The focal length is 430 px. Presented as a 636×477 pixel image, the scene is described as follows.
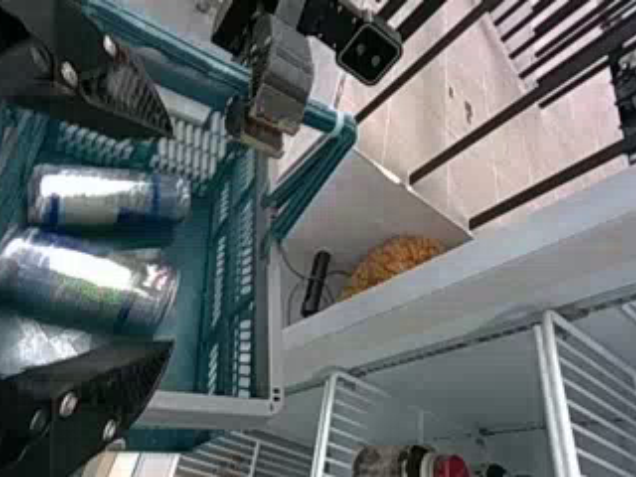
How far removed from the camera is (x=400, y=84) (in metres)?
1.11

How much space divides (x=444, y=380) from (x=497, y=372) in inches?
2.79

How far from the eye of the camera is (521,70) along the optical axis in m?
2.93

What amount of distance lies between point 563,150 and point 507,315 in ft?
8.15

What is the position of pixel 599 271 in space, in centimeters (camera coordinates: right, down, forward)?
(21.6, 2.5, 33.0)

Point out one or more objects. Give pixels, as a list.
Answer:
- basket [209, 410]

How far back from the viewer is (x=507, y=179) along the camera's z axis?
179.7cm

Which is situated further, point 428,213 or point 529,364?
point 428,213

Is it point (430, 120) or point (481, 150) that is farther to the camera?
point (481, 150)

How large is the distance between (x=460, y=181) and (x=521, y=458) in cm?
106.4

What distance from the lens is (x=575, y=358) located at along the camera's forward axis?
0.38 m

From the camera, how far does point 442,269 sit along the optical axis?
0.40 m

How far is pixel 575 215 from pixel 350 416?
15.05 inches

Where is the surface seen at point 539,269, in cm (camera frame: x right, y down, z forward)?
(17.6, 2.5, 34.1)

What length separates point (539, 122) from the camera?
2.45 metres

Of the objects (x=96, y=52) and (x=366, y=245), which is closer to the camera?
(x=96, y=52)

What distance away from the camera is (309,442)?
93.7cm

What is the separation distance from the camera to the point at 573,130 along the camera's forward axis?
9.209 feet
